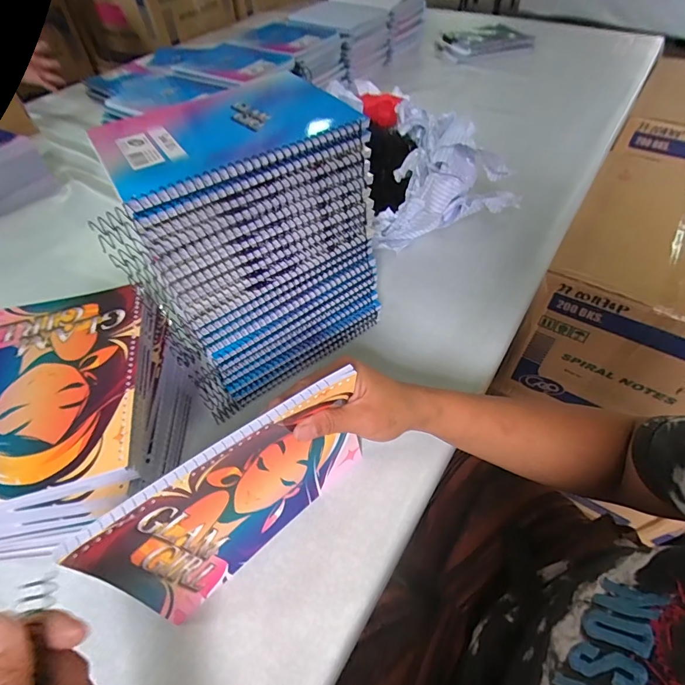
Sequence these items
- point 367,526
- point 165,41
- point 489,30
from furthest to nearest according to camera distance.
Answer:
point 165,41
point 489,30
point 367,526

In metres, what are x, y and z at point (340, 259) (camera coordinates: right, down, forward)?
(-0.002, -0.082, 0.399)

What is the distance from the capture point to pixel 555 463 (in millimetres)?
335

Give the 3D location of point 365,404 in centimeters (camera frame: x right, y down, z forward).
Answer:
(1.7, 4.6, 29.9)

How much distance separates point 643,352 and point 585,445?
0.352 meters

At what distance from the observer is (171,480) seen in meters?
0.233

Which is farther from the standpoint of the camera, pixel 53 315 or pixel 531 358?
pixel 531 358

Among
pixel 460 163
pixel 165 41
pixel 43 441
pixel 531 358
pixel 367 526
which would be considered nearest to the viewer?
pixel 43 441

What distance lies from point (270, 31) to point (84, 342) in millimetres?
956

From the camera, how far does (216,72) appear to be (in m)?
0.764

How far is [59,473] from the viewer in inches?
10.69

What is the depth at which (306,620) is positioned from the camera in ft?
1.002

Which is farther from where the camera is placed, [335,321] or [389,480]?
[335,321]

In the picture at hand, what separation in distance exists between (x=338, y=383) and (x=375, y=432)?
56 mm

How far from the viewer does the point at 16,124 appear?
0.889 metres

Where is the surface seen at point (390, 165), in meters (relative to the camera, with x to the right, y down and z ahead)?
(0.068, -0.248, 0.560)

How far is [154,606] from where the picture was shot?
285 mm

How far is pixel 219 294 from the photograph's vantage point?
33.9 centimetres

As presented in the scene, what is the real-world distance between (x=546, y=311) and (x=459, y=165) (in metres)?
0.268

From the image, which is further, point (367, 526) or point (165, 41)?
point (165, 41)

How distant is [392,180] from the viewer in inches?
21.47

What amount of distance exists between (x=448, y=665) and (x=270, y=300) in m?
0.360

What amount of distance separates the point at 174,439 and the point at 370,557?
0.695ft
